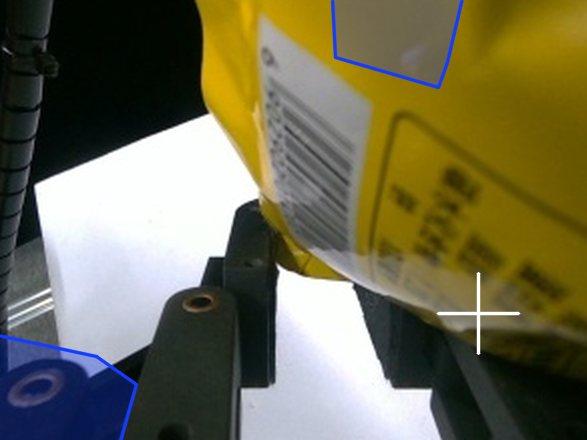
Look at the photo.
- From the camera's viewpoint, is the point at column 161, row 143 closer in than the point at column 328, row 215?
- No
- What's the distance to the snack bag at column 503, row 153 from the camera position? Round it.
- Around 0.04 meters
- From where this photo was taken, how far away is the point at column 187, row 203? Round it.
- Around 0.33 meters
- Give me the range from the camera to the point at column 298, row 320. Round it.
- Around 0.24 meters
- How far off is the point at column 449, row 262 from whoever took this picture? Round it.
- Around 0.05 meters
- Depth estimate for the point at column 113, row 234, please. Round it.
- Around 0.31 meters
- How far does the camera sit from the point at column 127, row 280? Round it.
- Around 0.28 meters
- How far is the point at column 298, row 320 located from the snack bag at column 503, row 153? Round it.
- Around 0.21 meters
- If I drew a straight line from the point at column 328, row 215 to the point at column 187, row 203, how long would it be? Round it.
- Around 0.27 meters
